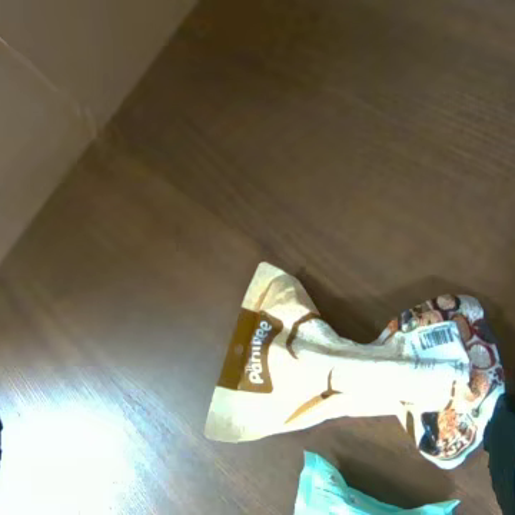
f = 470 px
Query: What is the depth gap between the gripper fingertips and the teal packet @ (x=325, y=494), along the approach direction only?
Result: 15.6 cm
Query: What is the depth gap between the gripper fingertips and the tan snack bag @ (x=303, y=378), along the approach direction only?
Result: 21.2 cm
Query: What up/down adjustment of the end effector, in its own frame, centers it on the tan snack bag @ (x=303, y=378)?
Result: Down: 16.9 cm
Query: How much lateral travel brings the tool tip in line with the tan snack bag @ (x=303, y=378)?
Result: Right: 3.4 cm
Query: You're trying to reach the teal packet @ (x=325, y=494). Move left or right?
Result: Right
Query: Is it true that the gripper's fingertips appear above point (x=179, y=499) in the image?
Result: Yes
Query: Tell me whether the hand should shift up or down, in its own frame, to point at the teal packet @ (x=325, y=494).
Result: Down
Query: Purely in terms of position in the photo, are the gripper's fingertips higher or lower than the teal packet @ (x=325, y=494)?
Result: Higher
